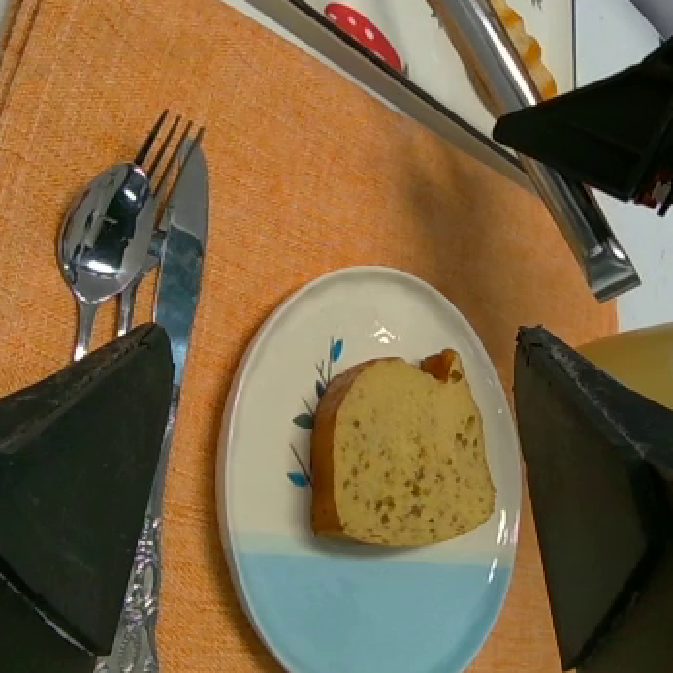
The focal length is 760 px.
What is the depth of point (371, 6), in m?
0.47
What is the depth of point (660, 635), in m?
0.07
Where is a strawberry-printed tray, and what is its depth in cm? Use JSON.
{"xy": [367, 6], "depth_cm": 47.3}
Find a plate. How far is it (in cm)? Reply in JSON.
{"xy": [375, 627], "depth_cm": 35.0}
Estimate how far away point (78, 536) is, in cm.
10.2
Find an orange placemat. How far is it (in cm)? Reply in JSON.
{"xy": [328, 183], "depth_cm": 40.0}
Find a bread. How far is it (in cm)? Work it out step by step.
Pixel: (402, 472)
Opposite edges: (383, 358), (408, 543)
Apparent size = sqrt((408 - 383)^2 + (543 - 358)^2) = 187 px
Real size ≈ 8.4 cm
Depth = focal length * real size / apparent size = 760 * 8.4 / 187 = 34.1 cm
